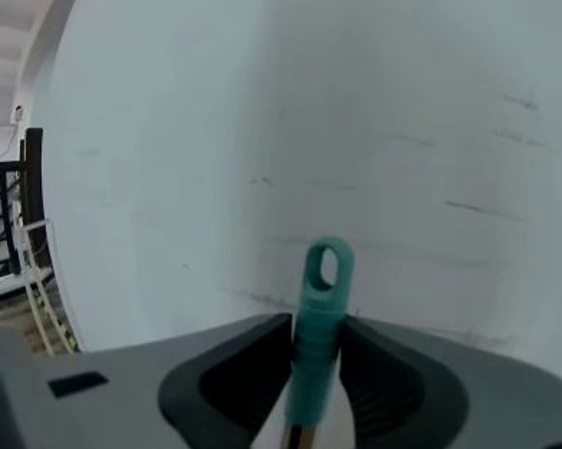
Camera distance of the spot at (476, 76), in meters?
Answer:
0.098 m.
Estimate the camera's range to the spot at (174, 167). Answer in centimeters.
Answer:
24.4 cm.
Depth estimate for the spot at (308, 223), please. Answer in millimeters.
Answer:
180 mm.
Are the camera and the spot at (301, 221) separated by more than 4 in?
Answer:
Yep.
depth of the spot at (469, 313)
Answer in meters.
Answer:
0.132 m.
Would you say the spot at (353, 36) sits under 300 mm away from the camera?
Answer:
Yep.
